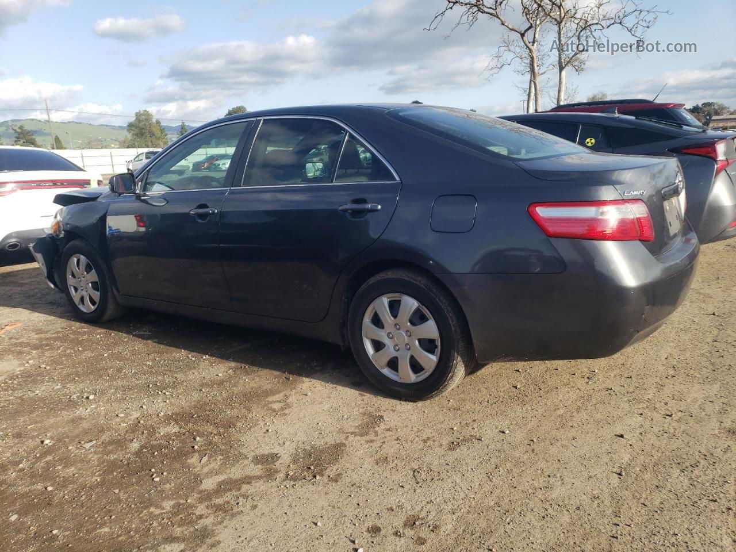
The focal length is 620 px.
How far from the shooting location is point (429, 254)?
3.23 m

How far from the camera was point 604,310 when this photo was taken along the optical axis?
115 inches

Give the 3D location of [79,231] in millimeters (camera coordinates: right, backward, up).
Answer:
(-2451, -5250, 378)

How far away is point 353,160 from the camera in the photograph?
12.0 feet

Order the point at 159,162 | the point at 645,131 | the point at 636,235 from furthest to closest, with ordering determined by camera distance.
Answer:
the point at 645,131 > the point at 159,162 > the point at 636,235

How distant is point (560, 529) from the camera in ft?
7.63

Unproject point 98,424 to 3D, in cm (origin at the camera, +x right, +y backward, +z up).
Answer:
(-152, -348, -83)

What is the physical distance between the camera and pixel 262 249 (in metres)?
3.94

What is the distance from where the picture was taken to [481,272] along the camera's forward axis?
10.2 feet

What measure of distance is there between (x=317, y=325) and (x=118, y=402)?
1.28 metres

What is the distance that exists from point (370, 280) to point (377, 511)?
136 centimetres

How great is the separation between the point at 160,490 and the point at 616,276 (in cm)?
230

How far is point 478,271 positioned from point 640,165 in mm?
1014

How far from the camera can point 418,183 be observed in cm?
335

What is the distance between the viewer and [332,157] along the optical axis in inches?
148

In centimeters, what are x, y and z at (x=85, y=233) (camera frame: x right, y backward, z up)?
(-237, -519, 35)

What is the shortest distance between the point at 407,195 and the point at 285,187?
924 millimetres

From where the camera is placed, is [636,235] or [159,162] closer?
[636,235]

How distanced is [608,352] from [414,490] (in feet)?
3.90

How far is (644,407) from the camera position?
3.30m

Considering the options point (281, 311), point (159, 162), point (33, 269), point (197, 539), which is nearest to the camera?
point (197, 539)

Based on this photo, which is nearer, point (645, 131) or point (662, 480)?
point (662, 480)

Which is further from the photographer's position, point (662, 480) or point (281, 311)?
point (281, 311)
